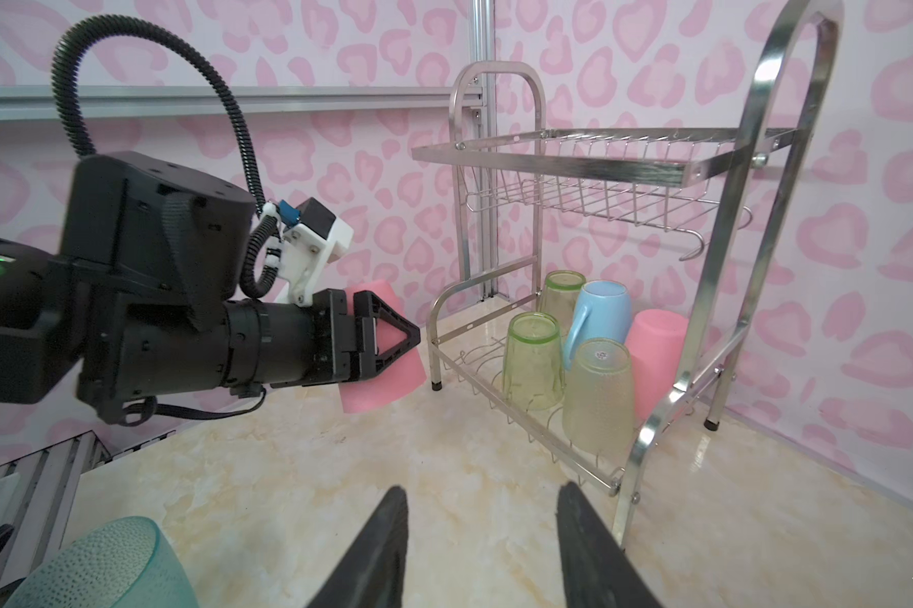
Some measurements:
Should I advise someone starting from the light-blue mug at (602,312) to search to the right in the image for the pink cup at (374,392)?
[a] no
[b] yes
[a]

If the frame were rotated by one half-turn, where would the pink cup at (374,392) sit relative to the light-blue mug at (602,312), left or right?
[a] left
[b] right
[b]

After a top-bottom mirror of this image, would the part of the dish rack at (640,177) sit in the right or left half?
[a] left
[b] right
[b]

